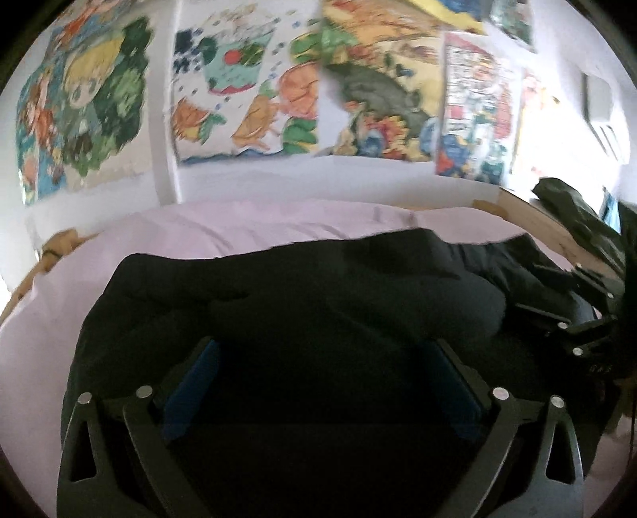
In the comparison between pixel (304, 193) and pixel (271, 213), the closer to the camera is pixel (271, 213).
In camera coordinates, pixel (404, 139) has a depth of 45.3 cm.
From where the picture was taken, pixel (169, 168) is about 37.8 cm away.
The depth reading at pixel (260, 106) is 35.9 cm.
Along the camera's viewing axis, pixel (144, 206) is 40.3 cm out.
